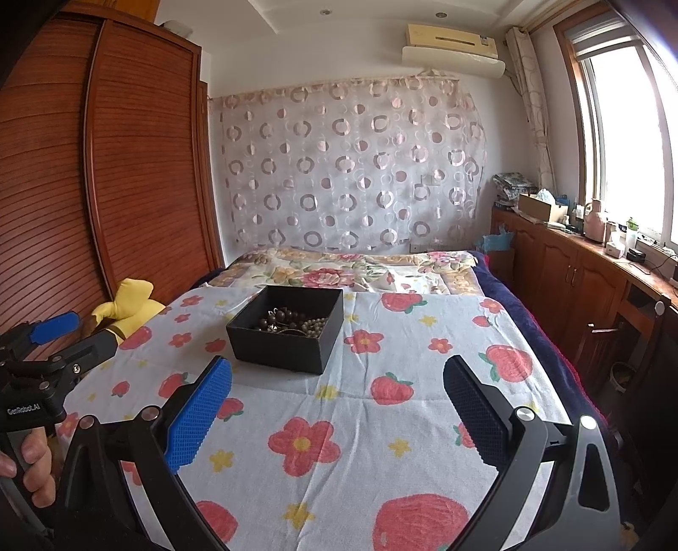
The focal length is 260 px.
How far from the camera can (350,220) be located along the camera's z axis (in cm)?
215.1

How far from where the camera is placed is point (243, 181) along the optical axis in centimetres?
208.9

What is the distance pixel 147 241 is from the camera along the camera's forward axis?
2.874ft

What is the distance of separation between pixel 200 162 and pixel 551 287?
2148 mm

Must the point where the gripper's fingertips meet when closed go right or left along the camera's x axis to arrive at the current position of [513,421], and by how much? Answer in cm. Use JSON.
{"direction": "right", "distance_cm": 5.3}

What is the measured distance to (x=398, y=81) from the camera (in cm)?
159.8

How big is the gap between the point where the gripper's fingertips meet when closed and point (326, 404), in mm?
163

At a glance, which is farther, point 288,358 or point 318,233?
point 318,233

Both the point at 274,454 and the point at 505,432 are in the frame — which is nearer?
the point at 505,432

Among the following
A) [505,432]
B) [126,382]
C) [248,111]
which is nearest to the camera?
[505,432]

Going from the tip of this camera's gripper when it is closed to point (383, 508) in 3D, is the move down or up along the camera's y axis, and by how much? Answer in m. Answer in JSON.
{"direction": "down", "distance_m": 0.142}

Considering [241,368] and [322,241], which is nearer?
[241,368]

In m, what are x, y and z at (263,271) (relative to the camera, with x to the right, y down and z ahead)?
(-0.380, -0.074, 1.304)

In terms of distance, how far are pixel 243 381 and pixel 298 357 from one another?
78 mm

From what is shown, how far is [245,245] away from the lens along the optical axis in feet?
7.671

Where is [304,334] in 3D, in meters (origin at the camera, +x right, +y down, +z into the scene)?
(-0.047, 0.068, 0.357)

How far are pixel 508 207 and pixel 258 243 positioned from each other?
221.7 centimetres

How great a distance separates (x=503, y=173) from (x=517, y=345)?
2.157 meters

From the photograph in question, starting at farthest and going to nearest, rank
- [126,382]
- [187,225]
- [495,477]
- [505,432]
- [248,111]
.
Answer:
1. [248,111]
2. [187,225]
3. [126,382]
4. [495,477]
5. [505,432]

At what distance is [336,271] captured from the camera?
4.413ft

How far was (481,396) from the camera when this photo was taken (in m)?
0.073

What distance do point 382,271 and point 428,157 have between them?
1.223m

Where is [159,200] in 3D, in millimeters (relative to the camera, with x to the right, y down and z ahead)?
(-796, -379, 920)

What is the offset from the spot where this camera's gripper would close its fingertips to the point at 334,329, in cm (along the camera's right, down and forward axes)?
(-0.6, 2.2, 22.1)

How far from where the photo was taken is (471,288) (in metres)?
1.052

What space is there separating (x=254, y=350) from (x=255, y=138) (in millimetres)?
2187

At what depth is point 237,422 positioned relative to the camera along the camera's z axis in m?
0.238
